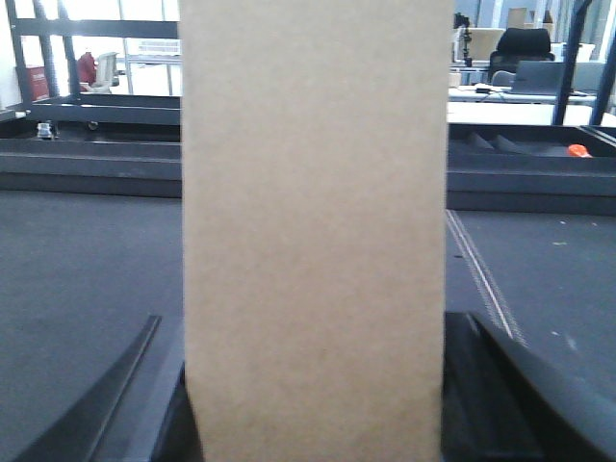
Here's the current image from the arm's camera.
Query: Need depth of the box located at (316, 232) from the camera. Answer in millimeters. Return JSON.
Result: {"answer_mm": 90}
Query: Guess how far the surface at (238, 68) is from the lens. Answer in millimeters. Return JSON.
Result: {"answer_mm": 88}
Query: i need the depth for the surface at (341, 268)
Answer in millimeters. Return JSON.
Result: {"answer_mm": 90}
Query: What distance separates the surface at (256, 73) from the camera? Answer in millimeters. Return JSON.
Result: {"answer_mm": 88}
